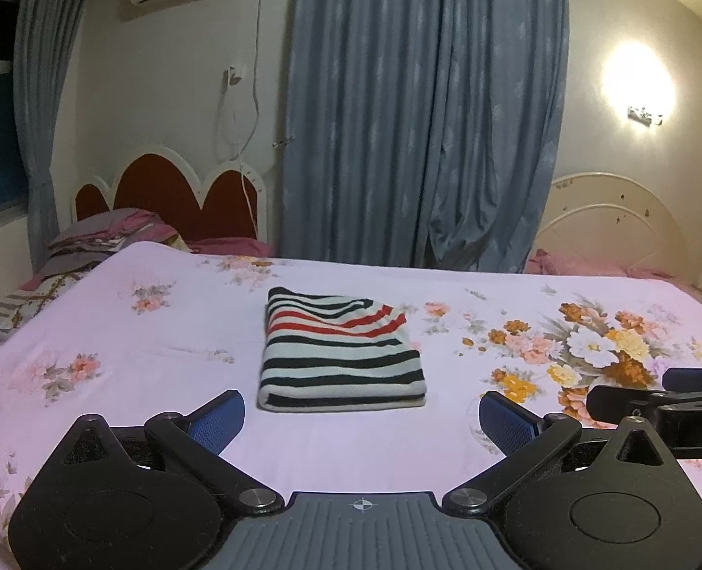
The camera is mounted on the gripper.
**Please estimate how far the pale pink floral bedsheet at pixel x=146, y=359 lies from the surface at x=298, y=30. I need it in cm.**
176.4 cm

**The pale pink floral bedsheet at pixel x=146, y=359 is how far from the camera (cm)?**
51.5 cm

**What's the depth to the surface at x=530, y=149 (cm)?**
166.6 cm

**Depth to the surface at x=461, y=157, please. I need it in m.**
1.759 m

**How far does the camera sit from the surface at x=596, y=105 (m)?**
1.633 m

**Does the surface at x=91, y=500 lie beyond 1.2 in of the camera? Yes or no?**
yes

